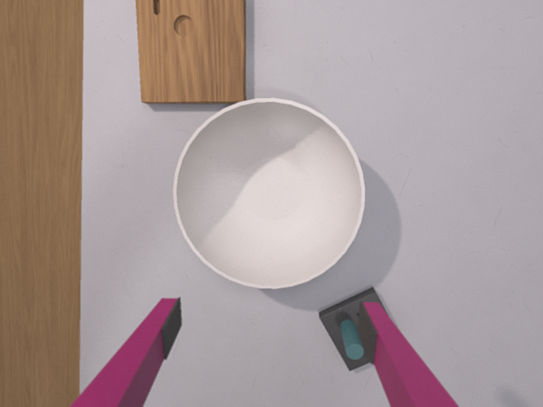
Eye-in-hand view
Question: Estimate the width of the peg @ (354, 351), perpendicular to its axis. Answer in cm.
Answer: 1.7 cm

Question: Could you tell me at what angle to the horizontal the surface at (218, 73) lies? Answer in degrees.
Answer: 0°

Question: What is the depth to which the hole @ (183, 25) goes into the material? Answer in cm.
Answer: 0.5 cm

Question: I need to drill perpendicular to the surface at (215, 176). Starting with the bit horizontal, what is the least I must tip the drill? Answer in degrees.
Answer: 46°

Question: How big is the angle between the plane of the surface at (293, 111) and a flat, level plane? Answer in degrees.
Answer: 76°

